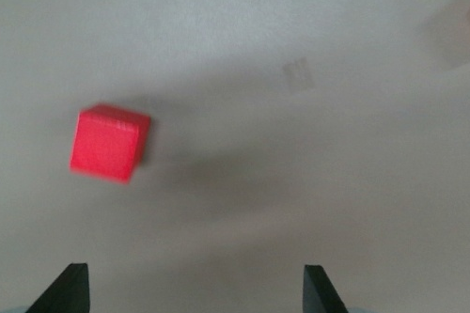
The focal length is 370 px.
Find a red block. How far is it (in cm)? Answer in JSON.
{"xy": [111, 133], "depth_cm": 29.0}
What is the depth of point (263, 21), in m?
0.315
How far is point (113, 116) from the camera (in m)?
0.300
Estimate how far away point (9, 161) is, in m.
0.341
